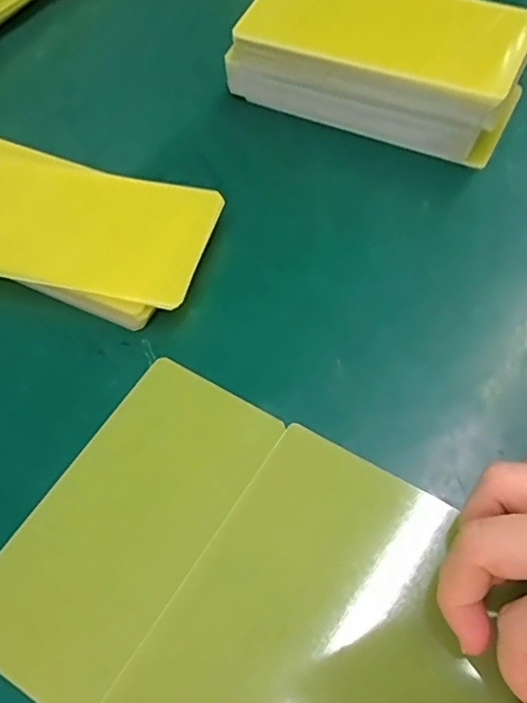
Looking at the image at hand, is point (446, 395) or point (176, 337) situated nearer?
point (446, 395)

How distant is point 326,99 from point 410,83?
0.047 metres

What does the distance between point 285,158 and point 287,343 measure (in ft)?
0.378

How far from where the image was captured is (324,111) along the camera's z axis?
328 mm

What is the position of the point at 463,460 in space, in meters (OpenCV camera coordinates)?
(0.081, 0.044, 0.225)

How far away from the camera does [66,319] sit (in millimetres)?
284

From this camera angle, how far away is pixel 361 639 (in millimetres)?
203

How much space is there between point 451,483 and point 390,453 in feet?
0.088

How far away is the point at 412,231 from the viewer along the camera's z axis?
11.45 inches

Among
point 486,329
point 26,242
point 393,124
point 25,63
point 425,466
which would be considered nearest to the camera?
point 425,466

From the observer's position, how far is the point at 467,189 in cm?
30.4

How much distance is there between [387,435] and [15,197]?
0.213 meters

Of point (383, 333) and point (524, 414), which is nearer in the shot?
point (524, 414)

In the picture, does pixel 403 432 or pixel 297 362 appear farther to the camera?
pixel 297 362

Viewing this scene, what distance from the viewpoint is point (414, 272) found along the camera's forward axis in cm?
27.6

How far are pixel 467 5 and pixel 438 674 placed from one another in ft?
1.032

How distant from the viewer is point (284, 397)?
0.250 meters

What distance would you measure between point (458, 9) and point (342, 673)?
1.048 feet

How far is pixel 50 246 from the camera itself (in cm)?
28.3

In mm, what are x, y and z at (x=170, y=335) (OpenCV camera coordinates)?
(-43, -6, 271)

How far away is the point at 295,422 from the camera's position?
24.1 centimetres

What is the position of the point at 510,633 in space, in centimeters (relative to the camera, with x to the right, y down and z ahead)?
(7.5, 8.5, 16.1)

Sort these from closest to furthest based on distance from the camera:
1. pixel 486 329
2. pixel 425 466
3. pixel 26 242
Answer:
pixel 425 466 → pixel 486 329 → pixel 26 242
